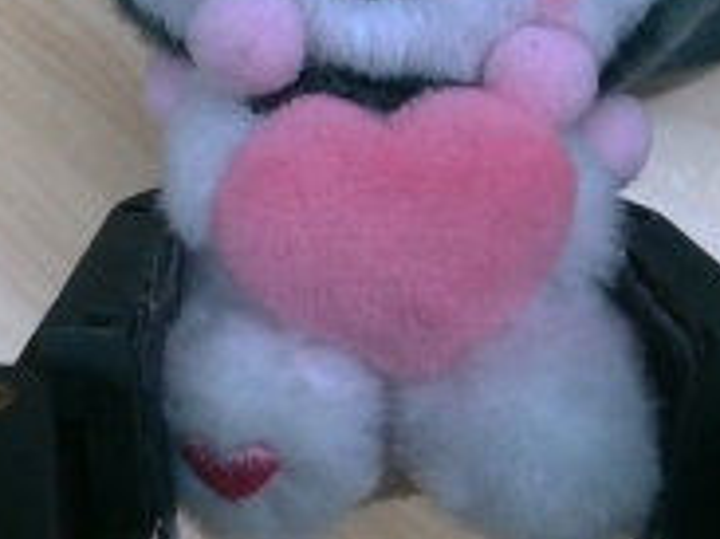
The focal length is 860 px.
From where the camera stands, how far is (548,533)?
67 millimetres

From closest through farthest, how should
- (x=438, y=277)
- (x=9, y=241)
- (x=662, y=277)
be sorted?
(x=438, y=277), (x=662, y=277), (x=9, y=241)

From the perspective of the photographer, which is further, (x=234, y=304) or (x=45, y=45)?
(x=45, y=45)

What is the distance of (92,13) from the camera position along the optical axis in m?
0.18

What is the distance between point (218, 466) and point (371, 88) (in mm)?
31

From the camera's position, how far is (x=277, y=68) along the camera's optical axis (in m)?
0.06

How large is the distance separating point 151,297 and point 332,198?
0.078 feet

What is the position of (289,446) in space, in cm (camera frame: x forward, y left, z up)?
(6.3, 0.5, -1.3)

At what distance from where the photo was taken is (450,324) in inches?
2.44

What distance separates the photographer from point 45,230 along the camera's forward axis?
179mm

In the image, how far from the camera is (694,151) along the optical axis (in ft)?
0.64

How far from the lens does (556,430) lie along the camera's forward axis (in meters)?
0.06

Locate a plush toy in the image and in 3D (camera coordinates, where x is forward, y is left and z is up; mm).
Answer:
(391, 147), at (61, -2, 9)

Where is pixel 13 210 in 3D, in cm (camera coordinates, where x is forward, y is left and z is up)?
(17.8, 7.4, 1.3)

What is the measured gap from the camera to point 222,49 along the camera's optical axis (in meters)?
0.06

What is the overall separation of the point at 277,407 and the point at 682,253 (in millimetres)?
48

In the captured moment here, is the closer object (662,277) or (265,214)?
(265,214)
